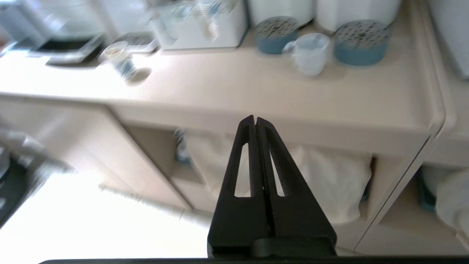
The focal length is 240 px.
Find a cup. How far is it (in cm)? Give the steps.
Location: (310, 51)
Edges: (300, 37), (323, 68)
Size in the image = √((323 − 300)² + (68 − 37)²) = 39 px
Physical size ≈ 9.1 cm
Depth = focal length × physical size / size in the image = 240 × 9.1 / 39 = 56.0 cm
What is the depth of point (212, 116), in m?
0.590
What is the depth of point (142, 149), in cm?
90.9
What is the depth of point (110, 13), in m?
0.834
